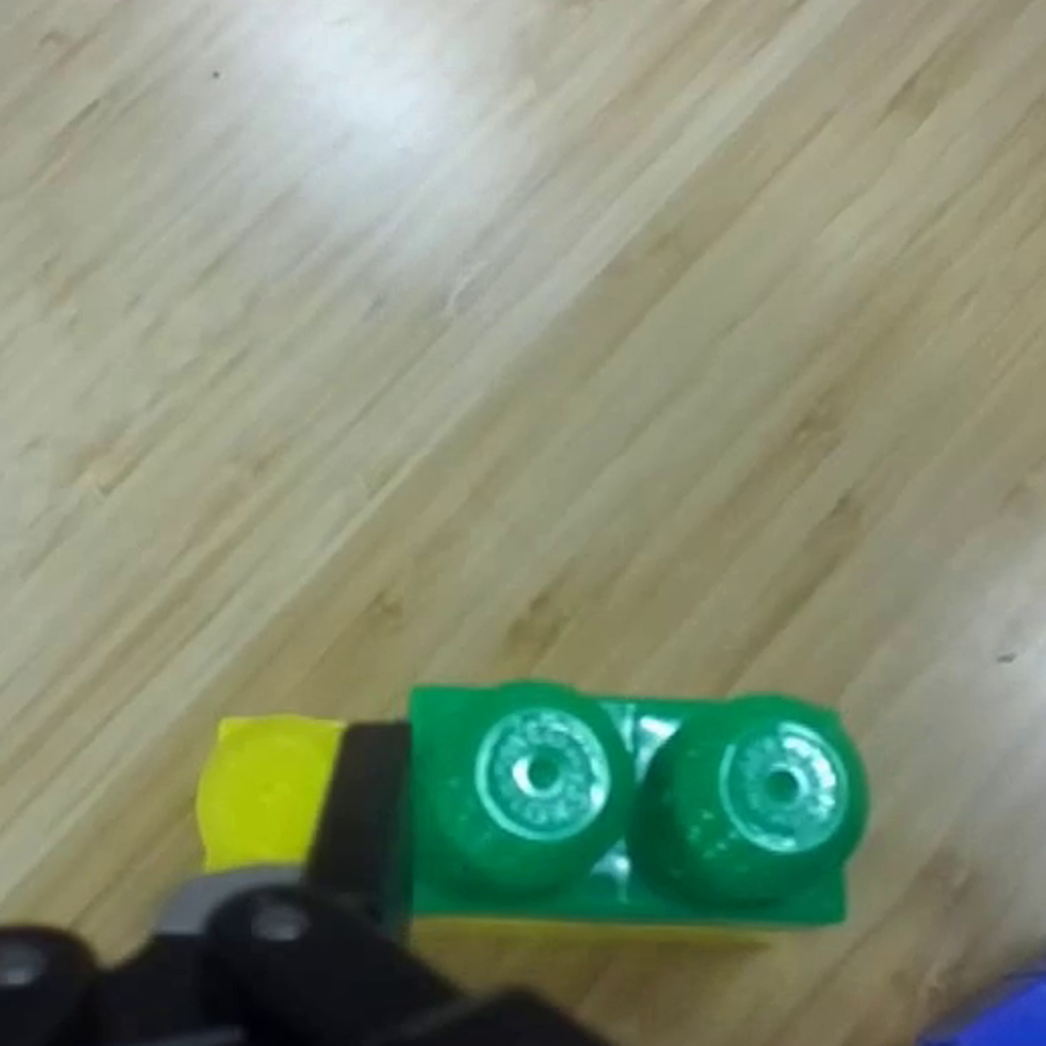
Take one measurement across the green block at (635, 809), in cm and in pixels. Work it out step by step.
Physical size ≈ 3.2 cm
Endpoints: (630, 923), (641, 698)
Size in pixels = √((641 − 630)² + (923 − 698)²) = 225 px
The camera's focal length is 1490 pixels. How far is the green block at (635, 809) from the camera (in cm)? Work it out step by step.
Depth = focal length × physical size ÷ size in pixels = 1490 × 3.2 ÷ 225 = 21.2 cm
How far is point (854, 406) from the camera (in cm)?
29.4
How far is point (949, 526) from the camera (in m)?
0.287
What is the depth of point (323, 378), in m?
0.301
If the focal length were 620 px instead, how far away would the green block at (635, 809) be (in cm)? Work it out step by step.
Depth = focal length × physical size ÷ size in pixels = 620 × 3.2 ÷ 225 = 8.8 cm
